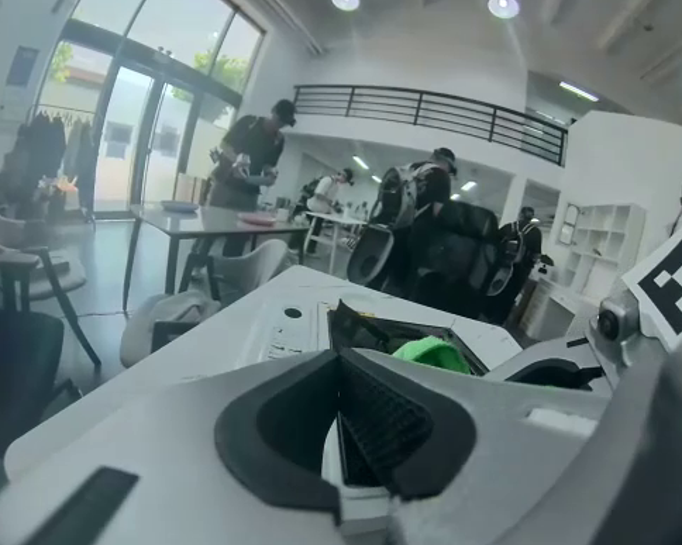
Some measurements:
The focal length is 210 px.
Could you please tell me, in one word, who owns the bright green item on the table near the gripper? Unknown
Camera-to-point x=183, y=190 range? 287 cm.
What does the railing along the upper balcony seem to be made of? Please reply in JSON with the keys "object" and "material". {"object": "balcony railing", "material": "metal"}
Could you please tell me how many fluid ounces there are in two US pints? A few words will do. 32 US fluid ounces
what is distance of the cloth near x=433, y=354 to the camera 11 cm.
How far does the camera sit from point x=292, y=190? 549 cm.
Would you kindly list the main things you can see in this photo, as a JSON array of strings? ["people", "tables", "chairs", "glass doors", "balcony railing", "ceiling lights", "white shelves", "bright green item", "gripper jaws", "black-and-white marker"]
